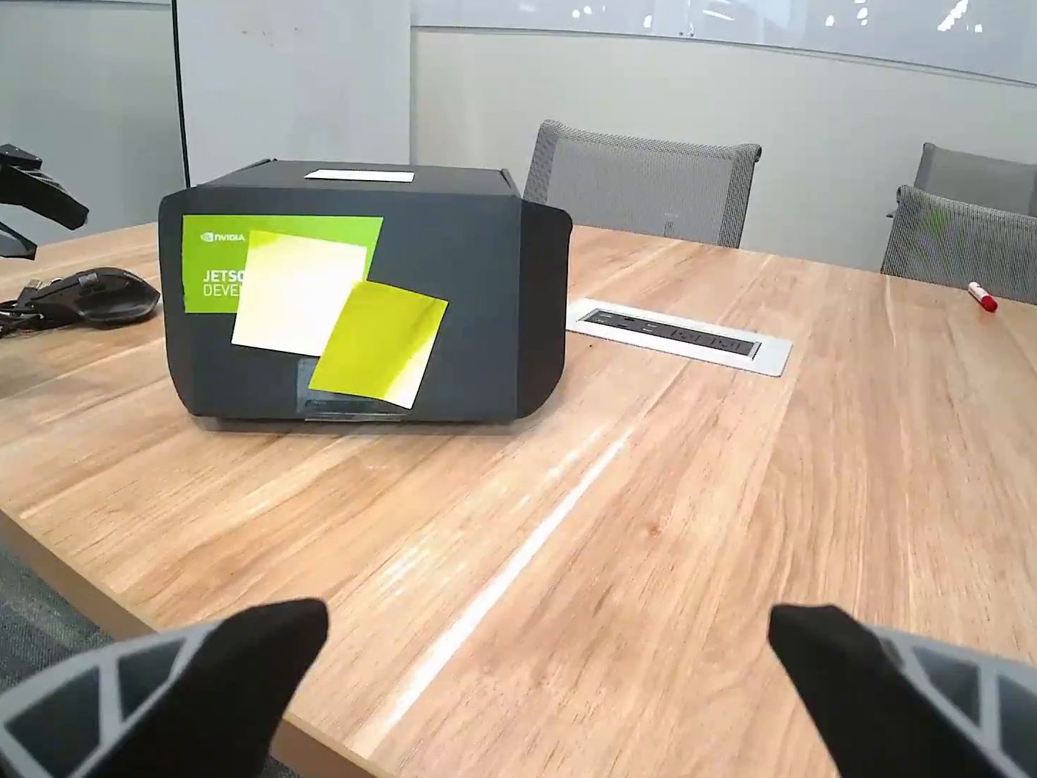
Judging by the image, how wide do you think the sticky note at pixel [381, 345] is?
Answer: Approx. 6.5 centimeters
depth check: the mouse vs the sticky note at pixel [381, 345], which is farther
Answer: The mouse
